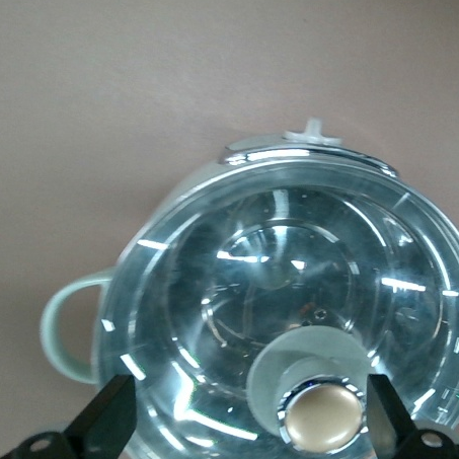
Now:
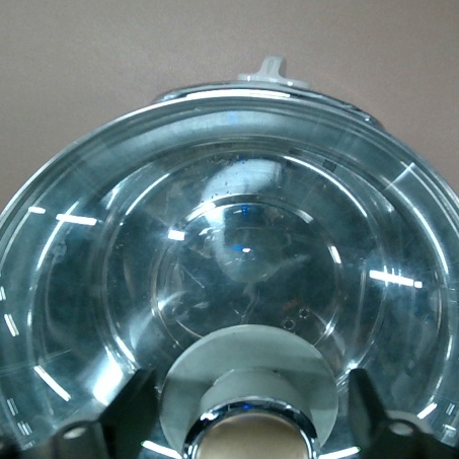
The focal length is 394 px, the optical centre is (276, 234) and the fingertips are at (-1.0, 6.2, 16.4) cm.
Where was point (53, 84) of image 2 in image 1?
[115, 126]
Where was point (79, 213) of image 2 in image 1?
[169, 242]
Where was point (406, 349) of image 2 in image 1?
[411, 341]
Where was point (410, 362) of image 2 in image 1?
[414, 352]
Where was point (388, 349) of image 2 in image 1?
[396, 341]
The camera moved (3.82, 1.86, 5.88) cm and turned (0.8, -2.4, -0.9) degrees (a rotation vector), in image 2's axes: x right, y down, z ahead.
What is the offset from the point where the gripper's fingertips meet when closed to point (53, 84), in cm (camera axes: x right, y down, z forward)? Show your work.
In image 1: (115, 126)
Lens distortion: small
Without the rotation = (115, 126) rotated by (-0.8, 2.4, 0.9) degrees = (136, 131)
Disparity in x = 136 - 53 = 83 px
Pixels from centre = 136 - 276 = -140 px
Depth = (focal length * move right - pixels from centre * move ahead) / disparity = (394 * 3.82 - (-140) * 5.88) / 83 = (1505.08 - (-823.2)) / 83 = 2328.28 / 83 = 28.1 cm
Right of the camera ~ -16.1 cm
Down from the camera ~ -10.8 cm
From the fingertips = (right, down, depth) - fingertips = (-16.1, -10.8, 28.1) - (-1.0, 6.2, 16.4) = (-15.1, -17.0, 11.7) cm
Is that point where the fingertips would close? no
